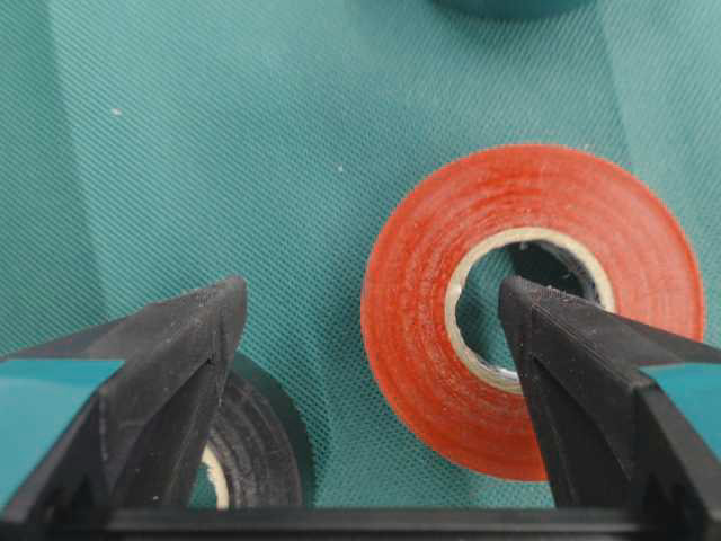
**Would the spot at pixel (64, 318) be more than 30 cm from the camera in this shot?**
no

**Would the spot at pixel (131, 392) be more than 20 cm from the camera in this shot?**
no

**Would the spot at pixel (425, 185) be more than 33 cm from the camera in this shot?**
no

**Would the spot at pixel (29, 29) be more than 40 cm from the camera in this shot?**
no

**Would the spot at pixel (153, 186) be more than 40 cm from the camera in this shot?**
no

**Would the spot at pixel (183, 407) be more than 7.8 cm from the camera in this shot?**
yes

